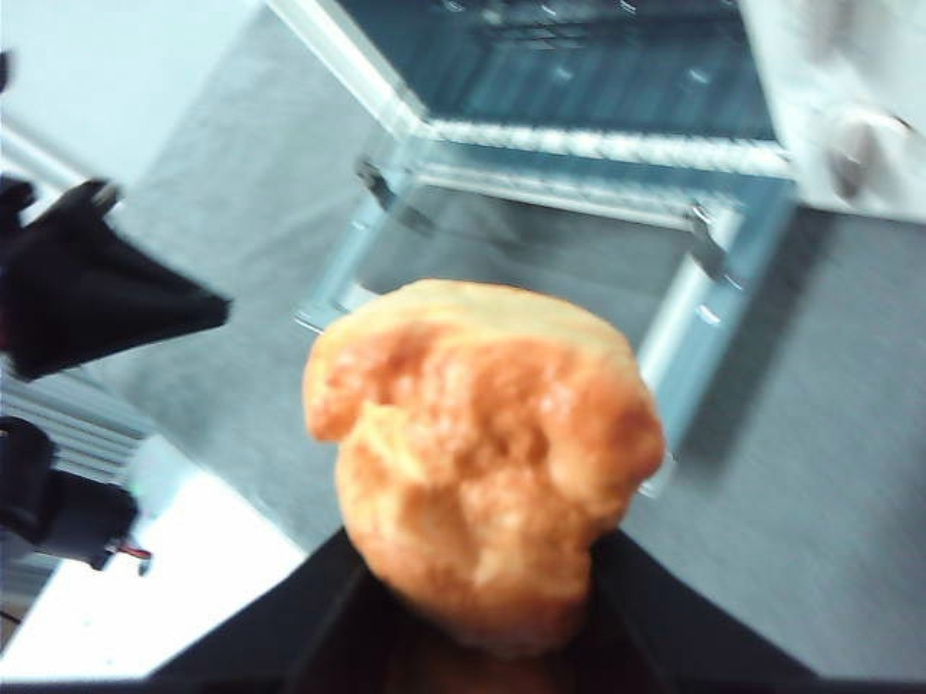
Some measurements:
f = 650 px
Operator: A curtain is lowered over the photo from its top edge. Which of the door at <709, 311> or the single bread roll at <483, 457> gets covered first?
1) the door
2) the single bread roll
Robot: 1
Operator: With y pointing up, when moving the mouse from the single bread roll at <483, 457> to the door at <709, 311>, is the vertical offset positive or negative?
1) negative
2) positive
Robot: 2
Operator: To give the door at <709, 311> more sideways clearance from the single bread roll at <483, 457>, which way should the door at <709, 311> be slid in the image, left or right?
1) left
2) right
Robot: 2
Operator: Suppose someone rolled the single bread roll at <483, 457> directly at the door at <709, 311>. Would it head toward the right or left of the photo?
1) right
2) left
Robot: 1
